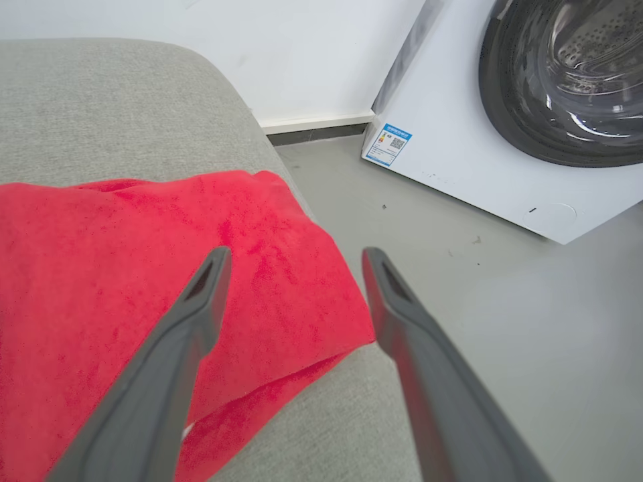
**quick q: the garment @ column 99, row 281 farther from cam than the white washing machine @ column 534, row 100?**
No.

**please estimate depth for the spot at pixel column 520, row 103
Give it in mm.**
The depth is 698 mm.

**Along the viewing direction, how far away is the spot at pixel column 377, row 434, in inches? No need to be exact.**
Roughly 8 in from the viewpoint.

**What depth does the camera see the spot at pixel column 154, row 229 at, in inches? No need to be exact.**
It's about 7 in away.

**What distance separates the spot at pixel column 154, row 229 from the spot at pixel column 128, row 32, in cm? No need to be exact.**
About 47 cm apart.

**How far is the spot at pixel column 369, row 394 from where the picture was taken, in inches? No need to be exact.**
It's roughly 8 in from the lens.

